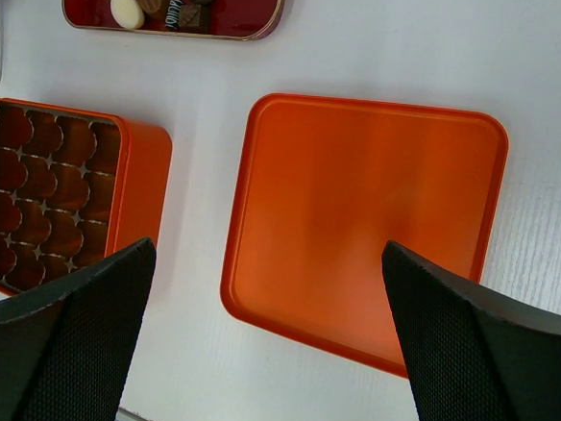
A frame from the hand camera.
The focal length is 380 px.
Query: Please tell me the depth of the spot at column 230, row 93 as seen from the camera.
Result: Somewhere near 31.8 centimetres.
Query: Of the spot at column 529, row 378 and the spot at column 337, row 312, which is a longer way from the camera?
Result: Probably the spot at column 337, row 312.
Query: What's the 3D distance the spot at column 280, row 160 to the spot at column 475, row 10?
Result: Straight line: 16.9 centimetres.
Query: Quick one: depth of the spot at column 105, row 178?
Result: About 31.8 centimetres from the camera.
